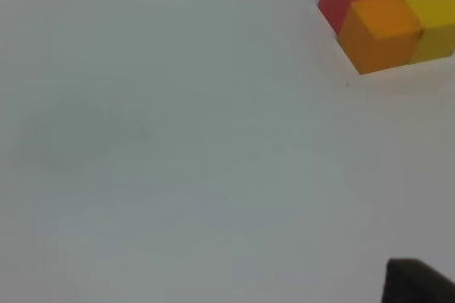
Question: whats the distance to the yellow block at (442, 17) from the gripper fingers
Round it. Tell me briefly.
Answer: The distance separating the yellow block at (442, 17) from the fingertips is 15 in.

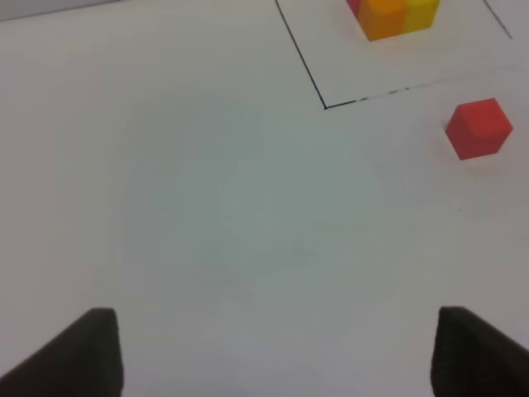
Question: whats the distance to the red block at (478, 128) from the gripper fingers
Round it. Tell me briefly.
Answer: The distance separating the red block at (478, 128) from the fingertips is 16 in.

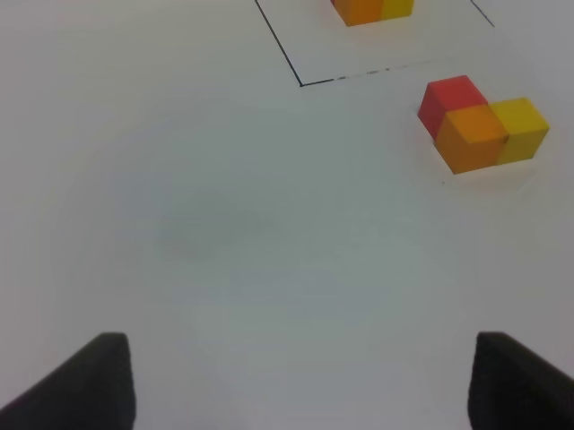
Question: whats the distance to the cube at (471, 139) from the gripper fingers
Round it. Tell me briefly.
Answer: The distance separating the cube at (471, 139) from the fingertips is 14 in.

